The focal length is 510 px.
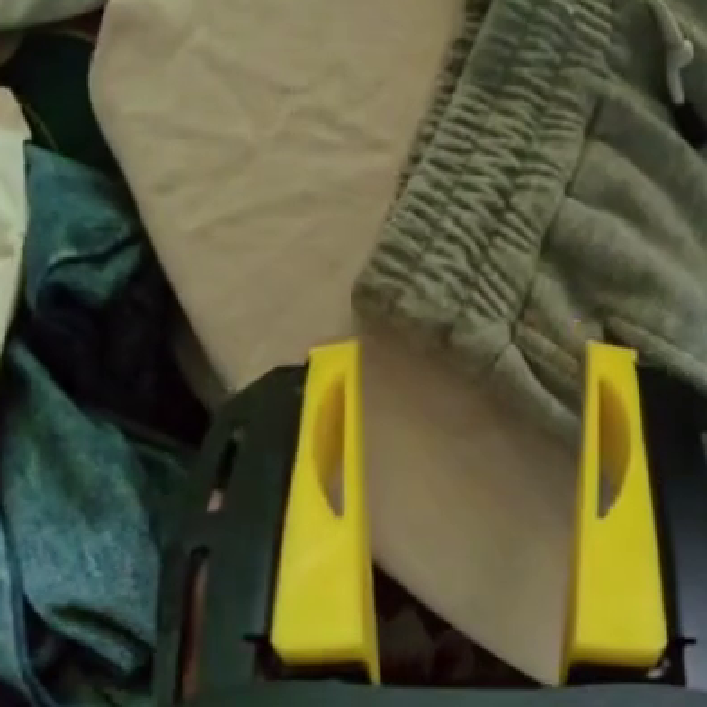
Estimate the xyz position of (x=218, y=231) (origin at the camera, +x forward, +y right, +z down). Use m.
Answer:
(0.273, -0.076, -0.066)

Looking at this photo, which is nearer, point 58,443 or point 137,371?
point 58,443

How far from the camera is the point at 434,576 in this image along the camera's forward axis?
25.7 centimetres

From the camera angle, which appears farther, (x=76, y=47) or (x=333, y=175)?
(x=76, y=47)

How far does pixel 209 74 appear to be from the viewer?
0.278 metres

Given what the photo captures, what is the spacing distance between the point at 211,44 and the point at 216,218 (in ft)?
0.383

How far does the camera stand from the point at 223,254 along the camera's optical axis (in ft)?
0.892

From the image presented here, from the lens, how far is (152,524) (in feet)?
0.800

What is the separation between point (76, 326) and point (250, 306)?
4.20 inches

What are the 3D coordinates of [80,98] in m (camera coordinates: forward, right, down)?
(0.395, -0.255, -0.221)

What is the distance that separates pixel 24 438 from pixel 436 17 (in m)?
0.343

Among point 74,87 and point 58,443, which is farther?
point 74,87

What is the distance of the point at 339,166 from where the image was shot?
27.0cm

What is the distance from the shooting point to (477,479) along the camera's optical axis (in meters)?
0.253

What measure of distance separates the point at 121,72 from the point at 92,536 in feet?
0.875

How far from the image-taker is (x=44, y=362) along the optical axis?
0.898 feet

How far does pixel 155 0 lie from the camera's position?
27.9cm

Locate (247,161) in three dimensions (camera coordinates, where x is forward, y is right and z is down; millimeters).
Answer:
(274, -63, -106)

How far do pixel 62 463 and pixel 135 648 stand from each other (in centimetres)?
9.9

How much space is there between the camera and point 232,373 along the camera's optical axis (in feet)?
0.882

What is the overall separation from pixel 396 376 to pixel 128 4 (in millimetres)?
297
